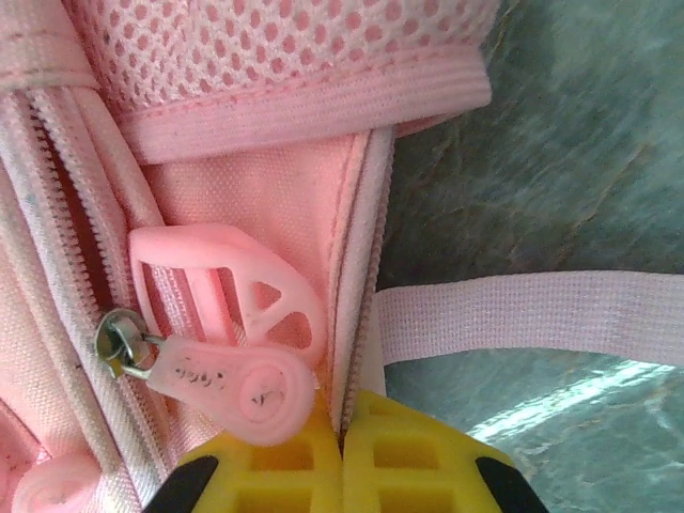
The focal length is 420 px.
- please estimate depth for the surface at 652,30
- 4.1 in
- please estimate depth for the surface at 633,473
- 5.4 in
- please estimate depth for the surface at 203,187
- 3.4 in
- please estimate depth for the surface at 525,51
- 4.6 in
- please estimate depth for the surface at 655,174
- 4.4 in
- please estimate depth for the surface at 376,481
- 2.3 in
